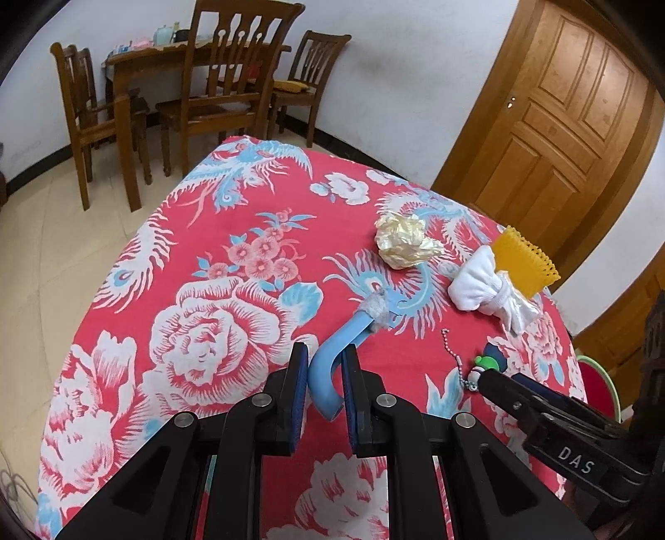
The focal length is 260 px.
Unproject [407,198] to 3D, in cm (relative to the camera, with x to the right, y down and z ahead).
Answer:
(11.5, -12.2, 33.8)

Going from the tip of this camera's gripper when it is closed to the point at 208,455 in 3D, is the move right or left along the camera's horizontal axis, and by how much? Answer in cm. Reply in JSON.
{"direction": "left", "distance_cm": 3.8}

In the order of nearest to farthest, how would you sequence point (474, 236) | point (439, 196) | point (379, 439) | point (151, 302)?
1. point (379, 439)
2. point (151, 302)
3. point (474, 236)
4. point (439, 196)

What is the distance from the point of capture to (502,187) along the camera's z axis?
1214 millimetres

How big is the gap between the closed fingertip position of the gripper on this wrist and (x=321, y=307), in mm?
57

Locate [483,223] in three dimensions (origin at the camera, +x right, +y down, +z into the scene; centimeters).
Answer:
(27.5, -10.7, 38.3)

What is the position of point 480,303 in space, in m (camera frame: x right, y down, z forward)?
(0.143, 0.018, 0.209)

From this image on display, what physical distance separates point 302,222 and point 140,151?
1274 millimetres

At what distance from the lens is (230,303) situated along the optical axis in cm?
16.5

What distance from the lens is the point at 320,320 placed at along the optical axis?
0.176m

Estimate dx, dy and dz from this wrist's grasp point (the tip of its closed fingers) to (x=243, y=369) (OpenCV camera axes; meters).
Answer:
(-0.049, 0.015, 0.010)

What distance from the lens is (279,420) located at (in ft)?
0.236

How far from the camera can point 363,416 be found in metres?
0.073

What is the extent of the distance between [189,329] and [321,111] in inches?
76.46

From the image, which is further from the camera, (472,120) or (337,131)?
(337,131)

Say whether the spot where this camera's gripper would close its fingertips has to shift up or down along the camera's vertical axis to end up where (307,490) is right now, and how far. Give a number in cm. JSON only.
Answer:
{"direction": "down", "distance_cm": 7.6}

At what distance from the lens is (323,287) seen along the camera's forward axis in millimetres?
196

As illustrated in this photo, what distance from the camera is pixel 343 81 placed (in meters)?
1.345

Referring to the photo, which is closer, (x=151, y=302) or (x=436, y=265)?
(x=151, y=302)

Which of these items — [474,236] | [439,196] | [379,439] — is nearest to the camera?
[379,439]

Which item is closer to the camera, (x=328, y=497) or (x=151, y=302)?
(x=328, y=497)

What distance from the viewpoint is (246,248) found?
199 mm

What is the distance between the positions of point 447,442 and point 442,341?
0.143 m

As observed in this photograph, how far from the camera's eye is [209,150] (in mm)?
1359

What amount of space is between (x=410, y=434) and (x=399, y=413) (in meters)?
0.010

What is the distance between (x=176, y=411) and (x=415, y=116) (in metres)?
1.640

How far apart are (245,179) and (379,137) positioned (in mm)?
1503
